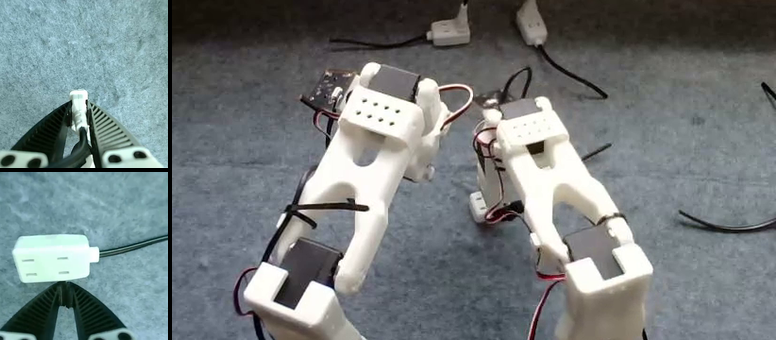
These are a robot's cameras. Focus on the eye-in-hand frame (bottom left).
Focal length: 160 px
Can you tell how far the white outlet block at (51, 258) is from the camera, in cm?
Close to 12.2 cm.
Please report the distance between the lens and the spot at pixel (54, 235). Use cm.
The depth is 12.6 cm.
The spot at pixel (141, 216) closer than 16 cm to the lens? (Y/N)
Y
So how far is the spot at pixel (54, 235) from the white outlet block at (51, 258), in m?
I get 0.019 m.
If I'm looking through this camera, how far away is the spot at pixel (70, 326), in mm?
That's 192 mm.
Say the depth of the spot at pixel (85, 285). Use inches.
I'd estimate 6.1 in.
